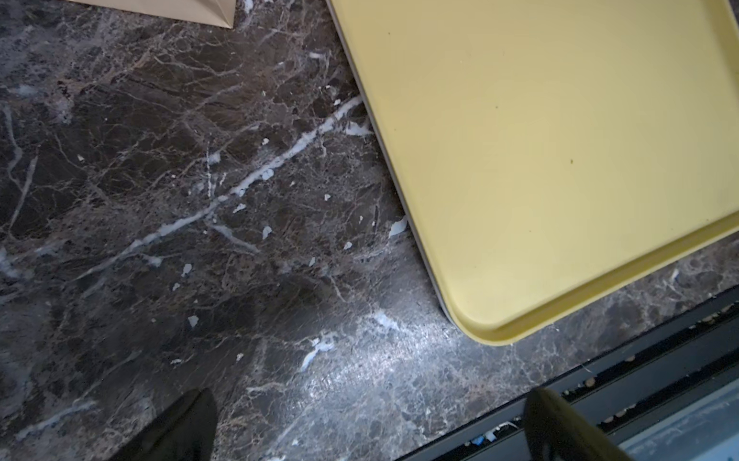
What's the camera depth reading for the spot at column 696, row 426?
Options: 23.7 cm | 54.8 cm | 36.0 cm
23.7 cm
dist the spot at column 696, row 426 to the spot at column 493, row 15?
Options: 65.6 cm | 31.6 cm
31.6 cm
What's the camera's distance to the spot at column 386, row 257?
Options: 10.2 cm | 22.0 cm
22.0 cm
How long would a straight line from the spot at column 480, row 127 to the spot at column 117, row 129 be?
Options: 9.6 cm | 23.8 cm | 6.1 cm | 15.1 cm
23.8 cm
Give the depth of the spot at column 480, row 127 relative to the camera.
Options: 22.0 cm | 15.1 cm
22.0 cm
